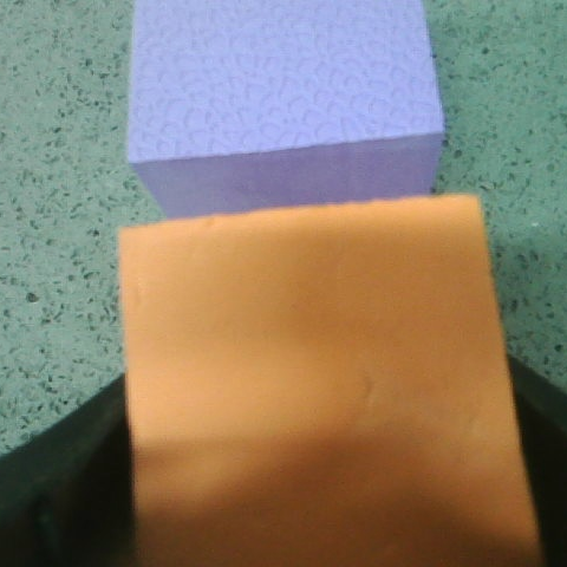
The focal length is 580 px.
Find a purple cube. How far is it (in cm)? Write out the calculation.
Pixel: (268, 103)
Endpoints: (130, 108), (441, 108)
Span in pixels = 441 - 130 = 311 px
Real span ~ 6.0 cm
Depth = focal length * real span / span in pixels = 580 * 6.0 / 311 = 11.2 cm
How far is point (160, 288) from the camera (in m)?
0.083
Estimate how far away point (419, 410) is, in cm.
8.1
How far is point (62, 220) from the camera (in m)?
0.174
